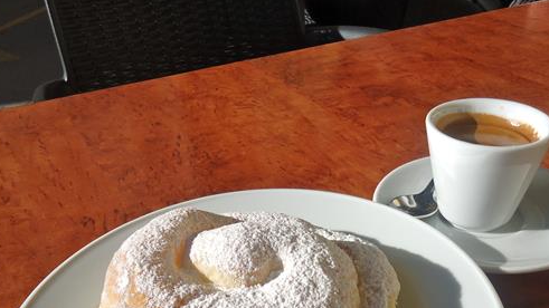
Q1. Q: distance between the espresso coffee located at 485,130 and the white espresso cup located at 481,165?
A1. Approx. 1.9 inches

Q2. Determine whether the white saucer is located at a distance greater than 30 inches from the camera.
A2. No

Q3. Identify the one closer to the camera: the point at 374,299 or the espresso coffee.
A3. The point at 374,299

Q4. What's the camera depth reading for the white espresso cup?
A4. Approx. 15.2 inches

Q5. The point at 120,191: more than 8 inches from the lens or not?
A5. Yes

